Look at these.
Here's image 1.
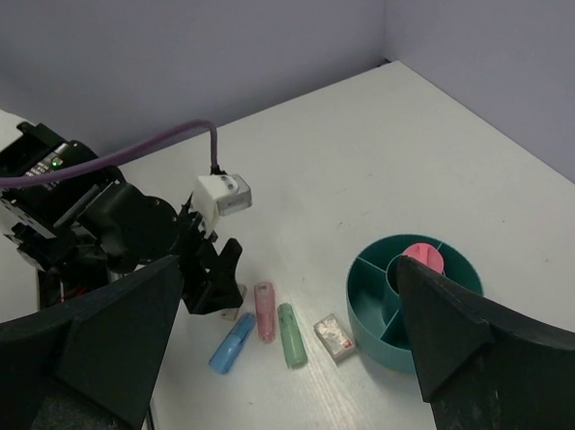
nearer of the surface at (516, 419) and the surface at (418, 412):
The surface at (516, 419)
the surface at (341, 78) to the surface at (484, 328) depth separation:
86 centimeters
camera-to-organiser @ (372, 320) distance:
47 centimeters
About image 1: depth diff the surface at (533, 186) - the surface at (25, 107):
-10 centimeters
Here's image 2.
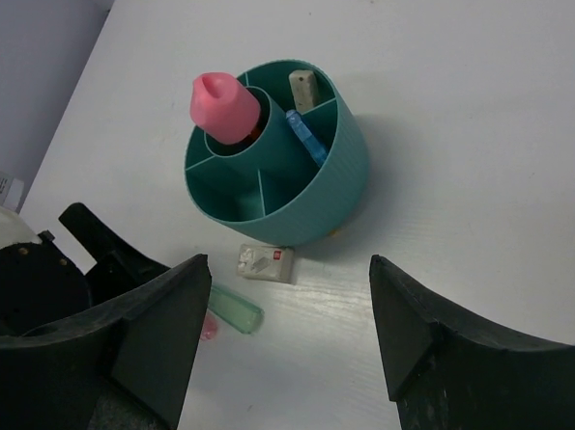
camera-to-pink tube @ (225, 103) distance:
25 centimeters
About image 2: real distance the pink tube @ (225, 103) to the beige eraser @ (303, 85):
9 centimeters
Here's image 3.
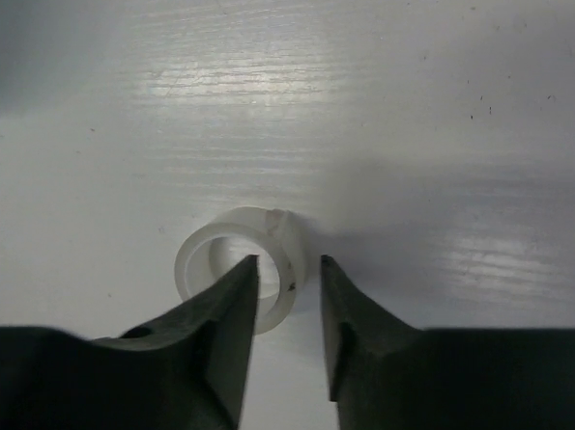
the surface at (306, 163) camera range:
14 centimeters
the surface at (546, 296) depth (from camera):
13 centimeters
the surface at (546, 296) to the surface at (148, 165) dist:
16 centimeters
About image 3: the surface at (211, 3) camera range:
13 centimeters
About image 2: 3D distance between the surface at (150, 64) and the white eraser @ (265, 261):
43 centimeters
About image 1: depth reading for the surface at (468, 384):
8 centimeters
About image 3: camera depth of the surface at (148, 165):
16 centimeters
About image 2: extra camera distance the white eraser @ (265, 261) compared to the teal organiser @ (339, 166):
8 centimeters
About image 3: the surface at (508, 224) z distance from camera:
13 centimeters
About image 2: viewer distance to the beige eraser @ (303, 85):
31 centimeters
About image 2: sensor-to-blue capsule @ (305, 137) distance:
28 centimeters
